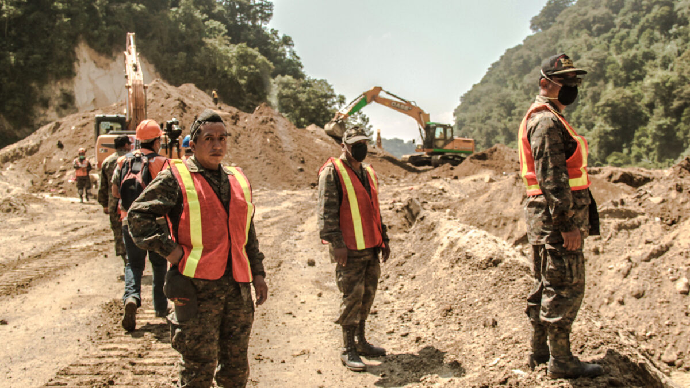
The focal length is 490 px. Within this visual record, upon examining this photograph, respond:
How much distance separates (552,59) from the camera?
10.7 ft

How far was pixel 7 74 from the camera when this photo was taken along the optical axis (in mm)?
29984

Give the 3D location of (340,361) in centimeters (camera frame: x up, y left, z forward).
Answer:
(-148, 4, 430)

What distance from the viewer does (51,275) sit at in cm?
681

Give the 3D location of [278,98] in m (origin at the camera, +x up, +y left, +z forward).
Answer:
(7.87, 5.53, 40.28)

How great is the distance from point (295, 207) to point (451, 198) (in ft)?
14.4

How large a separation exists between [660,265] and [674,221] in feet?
3.63

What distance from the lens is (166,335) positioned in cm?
466

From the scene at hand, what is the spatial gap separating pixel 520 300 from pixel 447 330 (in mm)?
761

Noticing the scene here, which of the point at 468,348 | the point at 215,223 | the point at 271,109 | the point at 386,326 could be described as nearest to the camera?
the point at 215,223

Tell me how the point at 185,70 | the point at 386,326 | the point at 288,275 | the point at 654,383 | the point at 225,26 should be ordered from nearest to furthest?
the point at 654,383
the point at 386,326
the point at 288,275
the point at 185,70
the point at 225,26

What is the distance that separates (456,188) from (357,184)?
11.6m

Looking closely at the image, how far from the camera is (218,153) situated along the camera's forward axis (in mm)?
2758

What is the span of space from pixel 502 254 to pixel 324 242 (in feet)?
7.78

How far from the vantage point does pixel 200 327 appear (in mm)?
2600

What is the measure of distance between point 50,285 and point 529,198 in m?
6.03

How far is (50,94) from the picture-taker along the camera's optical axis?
31812 millimetres

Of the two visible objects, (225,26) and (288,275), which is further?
(225,26)

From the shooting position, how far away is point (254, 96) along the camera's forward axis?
4169 centimetres

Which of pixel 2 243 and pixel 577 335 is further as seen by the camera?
pixel 2 243

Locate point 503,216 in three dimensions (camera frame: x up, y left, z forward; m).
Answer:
(-0.41, -2.85, 8.74)

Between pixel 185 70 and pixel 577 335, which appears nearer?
pixel 577 335

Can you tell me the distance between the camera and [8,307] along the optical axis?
5.51 m
